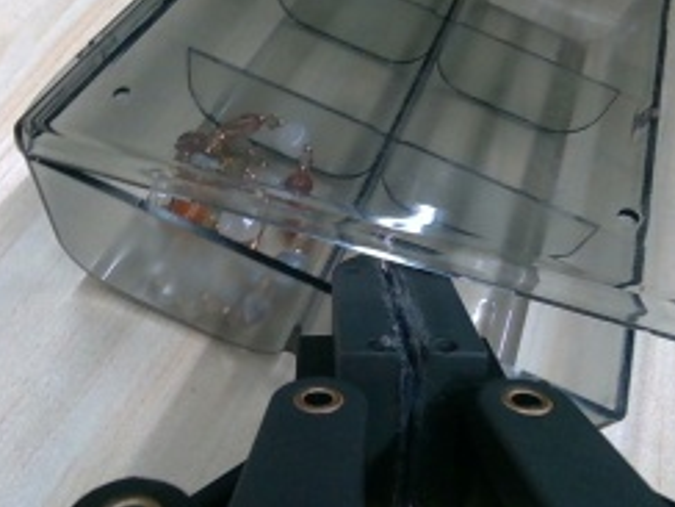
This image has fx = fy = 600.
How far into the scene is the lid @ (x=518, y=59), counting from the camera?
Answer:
23.1 centimeters.
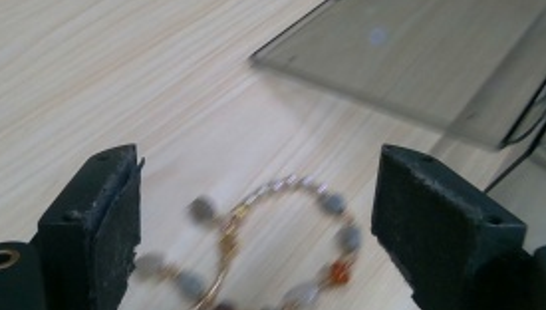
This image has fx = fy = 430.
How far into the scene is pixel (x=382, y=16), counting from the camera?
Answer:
26.7 centimeters.
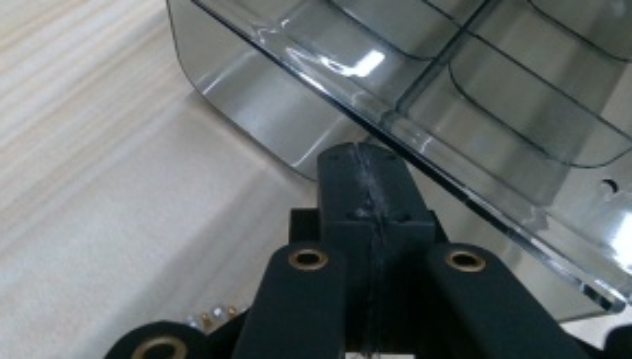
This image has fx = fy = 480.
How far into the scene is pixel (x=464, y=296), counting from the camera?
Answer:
6.4 centimeters.
